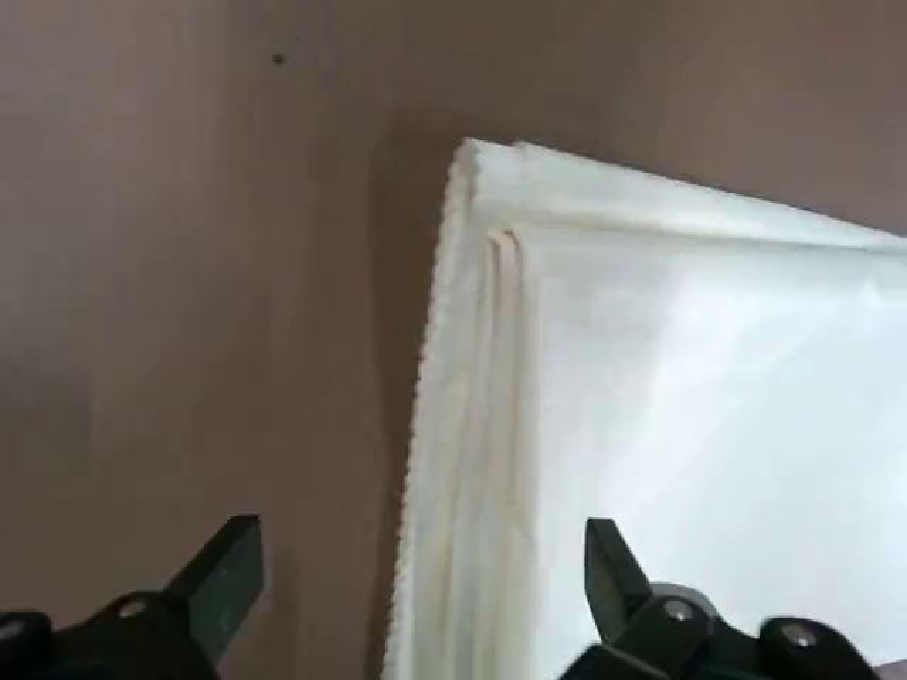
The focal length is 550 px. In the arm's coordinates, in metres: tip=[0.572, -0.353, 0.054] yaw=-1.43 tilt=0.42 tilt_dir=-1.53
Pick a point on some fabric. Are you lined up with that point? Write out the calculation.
Fabric: at (662, 354)
Going straight down, the gripper lands at: (379, 463)
Offset right in the picture ≈ 0.113 m
Offset up in the picture ≈ 0.035 m
Picture right, in the arm's axes = (cos(yaw), sin(yaw)) = (cos(-1.43), sin(-1.43)) = (0.140, -0.990)
Picture up, in the arm's axes = (-sin(yaw), cos(yaw)) = (0.990, 0.140)
Move = offset right × picture right + offset up × picture up = 0.113 × (0.140, -0.990) + 0.035 × (0.990, 0.140) = (0.050, -0.107) m
New position = tip + move = (0.572, -0.353) + (0.050, -0.107) = (0.622, -0.460) m
Length of the move = √(0.050² + (-0.107)²) = 0.118 m
Lined up (within 0.02 m)? 0.118 ≥ 0.02, so no
